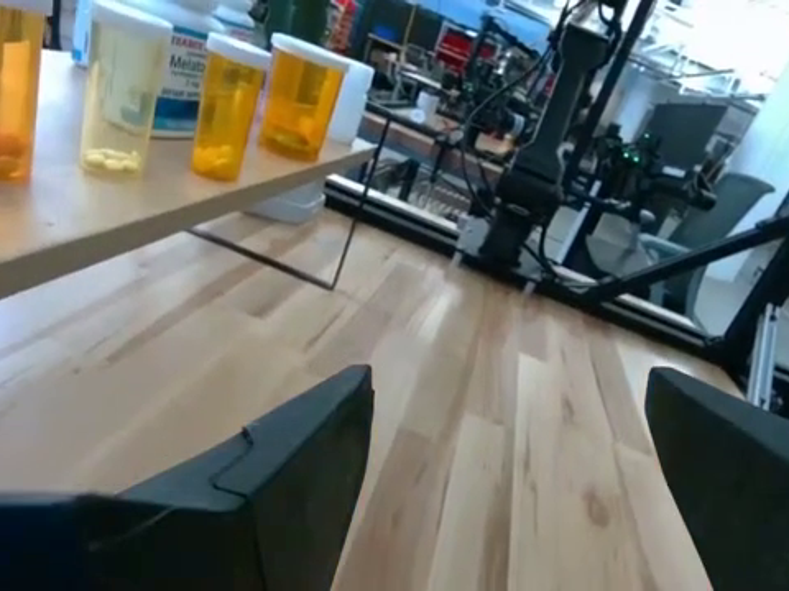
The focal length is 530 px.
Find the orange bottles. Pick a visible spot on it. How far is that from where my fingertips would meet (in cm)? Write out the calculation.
Where the fingertips would meet: at (523, 393), depth: about 11.0 cm
Orange bottles: at (234, 107), depth: about 23.7 cm
Ahead = object depth - fingertip depth = 23.7 - 11.0 = 12.7 cm
Right of the fingertips: about -11.7 cm
Down from the fingertips: about -10.5 cm
Straight-line distance = sqrt(ahead^2 + right^2 + down^2) = sqrt(12.7^2 + (-11.7)^2 + (-10.5)^2) = 20.2 cm
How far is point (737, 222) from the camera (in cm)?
210.1
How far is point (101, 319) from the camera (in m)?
0.359
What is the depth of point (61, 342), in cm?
32.6
